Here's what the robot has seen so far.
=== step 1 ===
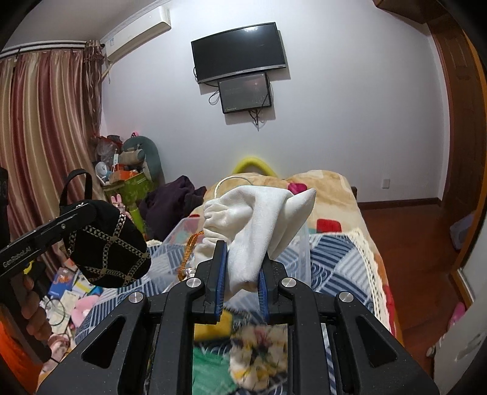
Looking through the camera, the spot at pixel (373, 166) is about one hundred thirty-two centimetres away.
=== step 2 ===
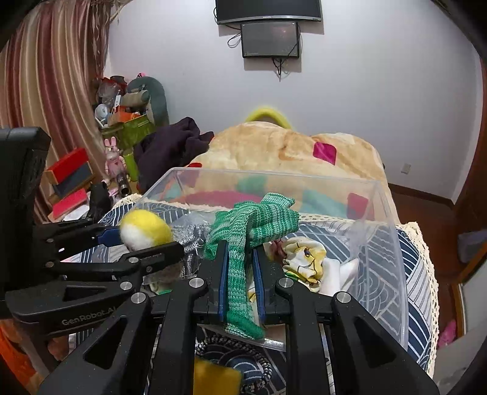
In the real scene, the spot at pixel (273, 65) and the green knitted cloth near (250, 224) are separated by one hundred thirty-seven centimetres, point to point.
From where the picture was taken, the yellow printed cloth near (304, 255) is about twelve centimetres away.
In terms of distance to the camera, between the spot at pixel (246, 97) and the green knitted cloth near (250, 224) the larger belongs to the spot at pixel (246, 97).
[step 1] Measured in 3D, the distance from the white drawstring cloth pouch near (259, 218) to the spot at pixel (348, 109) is one hundred fifty-six centimetres.
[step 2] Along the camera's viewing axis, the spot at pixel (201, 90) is one hundred thirty-two centimetres out.
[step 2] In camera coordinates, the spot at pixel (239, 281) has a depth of nine centimetres.
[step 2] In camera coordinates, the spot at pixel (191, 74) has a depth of one hundred twenty-four centimetres.
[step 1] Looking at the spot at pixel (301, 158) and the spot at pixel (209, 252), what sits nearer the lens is the spot at pixel (209, 252).
